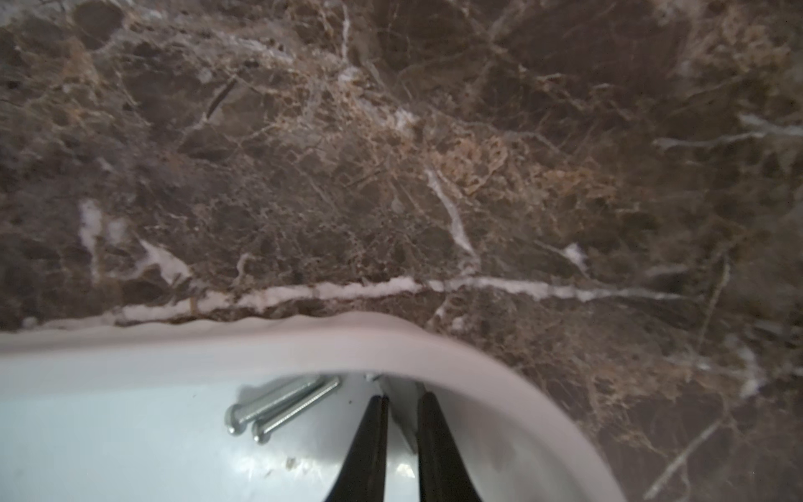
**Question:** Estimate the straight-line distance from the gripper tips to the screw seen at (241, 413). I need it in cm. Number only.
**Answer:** 6.0

